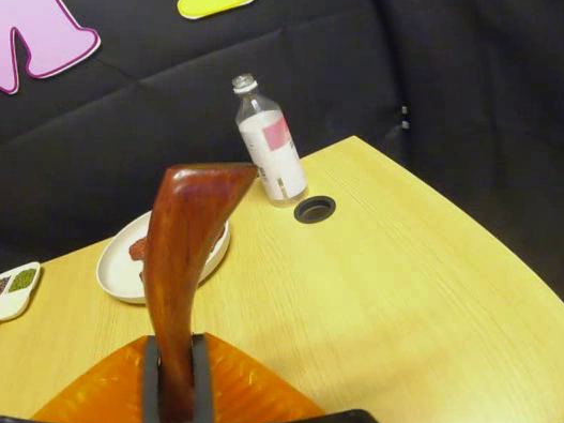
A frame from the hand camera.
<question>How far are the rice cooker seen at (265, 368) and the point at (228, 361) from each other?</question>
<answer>The camera can't see the rice cooker from here.</answer>
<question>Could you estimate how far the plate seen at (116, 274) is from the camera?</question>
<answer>0.426 metres</answer>
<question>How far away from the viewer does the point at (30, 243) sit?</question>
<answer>0.592 metres</answer>
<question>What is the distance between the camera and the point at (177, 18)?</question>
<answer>0.495 metres</answer>
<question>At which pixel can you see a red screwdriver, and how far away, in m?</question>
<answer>I don't see the red screwdriver anywhere in the frame.</answer>
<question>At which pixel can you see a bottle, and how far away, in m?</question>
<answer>(270, 140), 0.404 metres</answer>
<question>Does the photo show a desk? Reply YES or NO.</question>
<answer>YES</answer>
